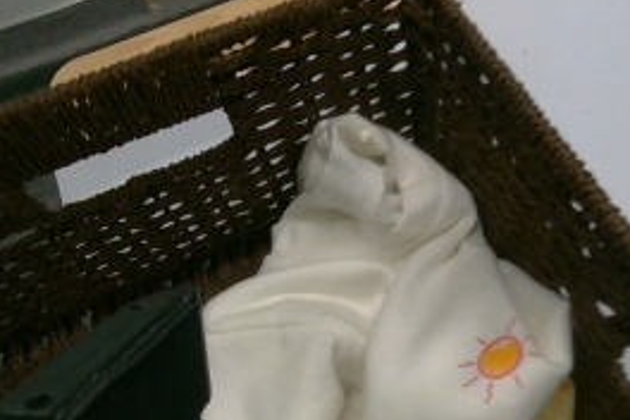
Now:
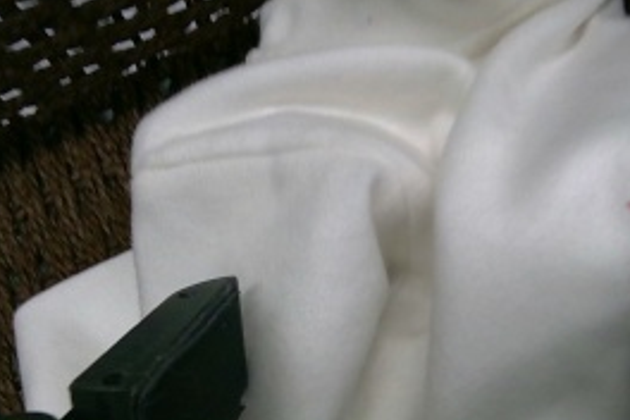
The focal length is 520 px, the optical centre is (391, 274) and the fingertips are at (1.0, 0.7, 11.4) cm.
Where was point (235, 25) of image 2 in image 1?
[254, 228]
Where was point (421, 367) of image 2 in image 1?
out of view
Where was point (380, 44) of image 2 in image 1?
[342, 259]
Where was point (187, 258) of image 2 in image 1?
[230, 384]
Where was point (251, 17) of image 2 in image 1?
[266, 227]
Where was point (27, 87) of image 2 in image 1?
[122, 270]
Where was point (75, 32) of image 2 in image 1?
[158, 240]
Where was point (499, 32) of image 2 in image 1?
[408, 250]
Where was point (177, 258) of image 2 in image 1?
[224, 384]
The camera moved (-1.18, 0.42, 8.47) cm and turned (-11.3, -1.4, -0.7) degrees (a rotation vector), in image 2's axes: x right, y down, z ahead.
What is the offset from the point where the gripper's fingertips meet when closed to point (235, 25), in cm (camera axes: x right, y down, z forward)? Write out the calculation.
In image 1: (254, 228)
Lens distortion: small
Without the rotation = (254, 228) rotated by (11.3, 1.4, 0.7) degrees = (264, 120)
Disparity in y = 120 - 25 = 95 px
Pixels from centre = 120 - 274 = -154 px
Depth = (focal length · move down - pixels from centre · move ahead) / disparity = (520 · 0.42 - (-154) · 8.47) / 95 = (218.4 - (-1304.38)) / 95 = 1522.78 / 95 = 16.0 cm
Right of the camera ≈ -4.9 cm
Down from the camera ≈ -7.8 cm
Offset = (right, down, depth) - fingertips = (-4.9, -7.8, 16.0) - (1.0, 0.7, 11.4) = (-5.9, -8.5, 4.6) cm
Between the fingers? no
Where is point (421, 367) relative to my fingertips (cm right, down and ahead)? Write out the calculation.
In image 1: out of view, so can't triangulate
Depth by eye ≈ 9.5 cm
Right of the camera = (x - centre x) · depth / focal length = (421 - 391) · 9.5 / 520 = 0.5 cm
Down from the camera = (y - centre y) · depth / focal length = (367 - 274) · 9.5 / 520 = 1.7 cm
Offset = (right, down, depth) - fingertips = (0.5, 1.7, 9.5) - (1.0, 0.7, 11.4) = (-0.5, 1.0, -1.9) cm
Between the fingers? yes
